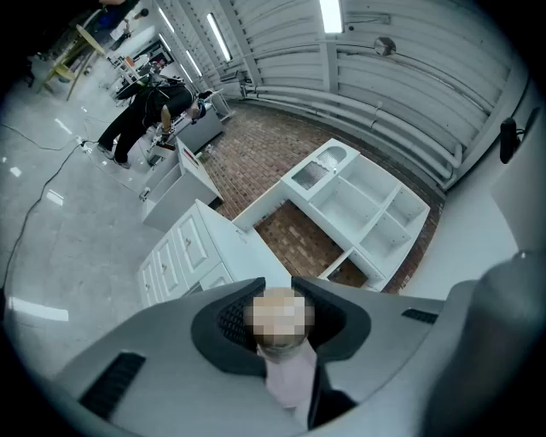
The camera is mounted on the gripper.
**Along the viewing direction, how far away is the point at column 356, row 136? A rough figure will do. Say it as you would aloud.**
five feet

**The point at column 212, row 141 or the point at column 299, row 255: which one is farther away from the camera?**
the point at column 212, row 141

**Between the point at column 356, row 136 and the point at column 280, row 107, how far is it? A rough figure will do. Say it as you would aloud.**
six feet

**Find the depth of the point at column 280, row 107. A rough figure will do. Say it as you would aloud.**
seven feet

**Along the viewing direction, how far away is the point at column 258, row 107? A rough figure will do. Say it as you would aloud.**
eight feet

**Could you tell me how far apart the point at column 334, row 262 and the point at column 299, row 255 really are? A rough figure will do. Say it as you would aloud.**
one foot

